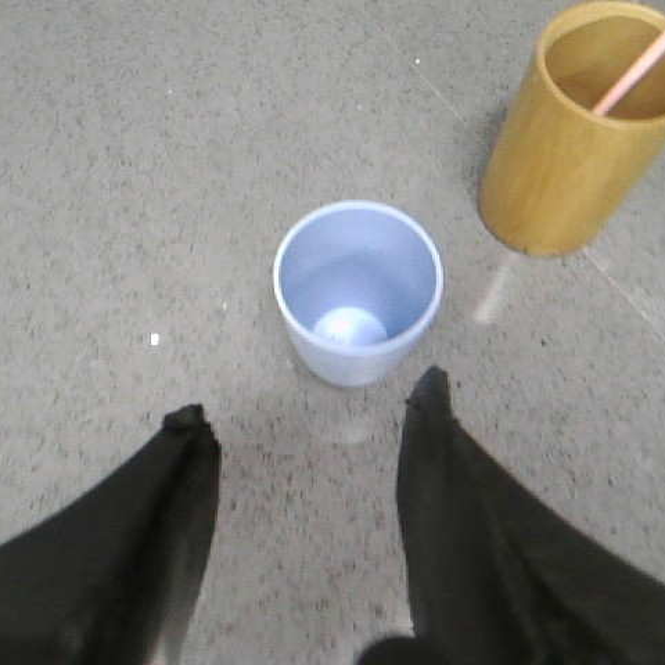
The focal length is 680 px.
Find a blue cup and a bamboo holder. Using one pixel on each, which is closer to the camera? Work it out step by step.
Blue cup: pixel (359, 291), depth ≈ 40.0 cm
Bamboo holder: pixel (590, 132), depth ≈ 32.1 cm
Depths: 32.1 < 40.0
Closer to the camera: bamboo holder
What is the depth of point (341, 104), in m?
0.483
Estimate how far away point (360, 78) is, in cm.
49.2
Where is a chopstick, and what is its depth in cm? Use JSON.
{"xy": [653, 57], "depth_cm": 34.1}
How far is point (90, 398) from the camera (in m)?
0.400
